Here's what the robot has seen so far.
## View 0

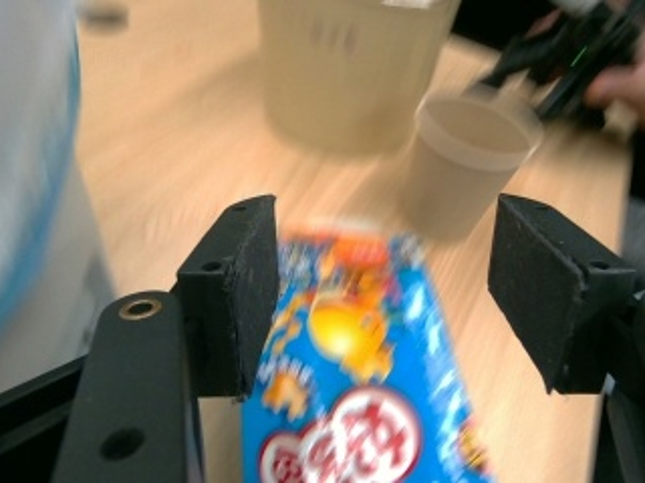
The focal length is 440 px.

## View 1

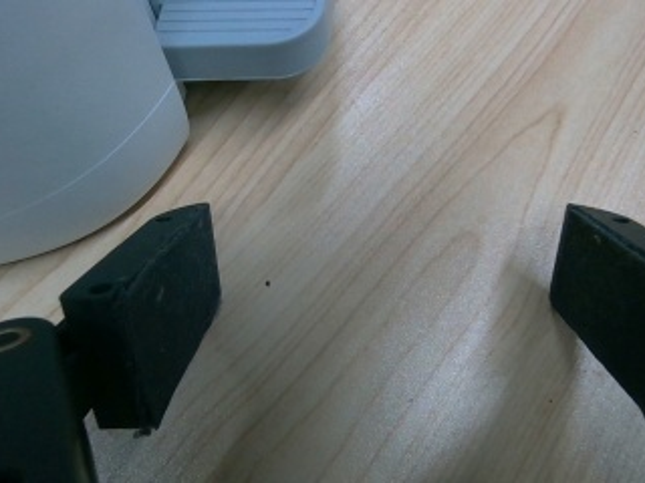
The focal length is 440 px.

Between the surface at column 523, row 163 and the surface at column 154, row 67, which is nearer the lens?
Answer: The surface at column 154, row 67, I think.
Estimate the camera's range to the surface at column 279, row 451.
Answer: Estimated at 90 mm.
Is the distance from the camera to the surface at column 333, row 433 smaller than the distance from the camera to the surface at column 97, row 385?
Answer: No.
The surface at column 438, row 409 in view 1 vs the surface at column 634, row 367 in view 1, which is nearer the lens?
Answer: The surface at column 634, row 367 in view 1, it seems.
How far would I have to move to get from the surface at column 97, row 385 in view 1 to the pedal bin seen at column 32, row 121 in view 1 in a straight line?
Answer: Around 49 mm, point to point.
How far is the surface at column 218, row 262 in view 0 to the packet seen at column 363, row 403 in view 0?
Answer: I get 143 mm.
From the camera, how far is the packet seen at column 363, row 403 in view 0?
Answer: Roughly 200 mm from the viewpoint.
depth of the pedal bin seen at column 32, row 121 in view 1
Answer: Around 82 mm.
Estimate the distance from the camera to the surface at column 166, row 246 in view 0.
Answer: Maybe 273 mm.
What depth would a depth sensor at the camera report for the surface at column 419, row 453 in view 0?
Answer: Somewhere near 191 mm.
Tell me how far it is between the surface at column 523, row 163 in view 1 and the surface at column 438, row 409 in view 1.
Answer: Estimated: 68 mm.
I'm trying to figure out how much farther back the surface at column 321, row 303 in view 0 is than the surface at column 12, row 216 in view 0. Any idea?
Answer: That's about 139 mm.
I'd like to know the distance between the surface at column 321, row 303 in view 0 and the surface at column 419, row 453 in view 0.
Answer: I get 87 mm.
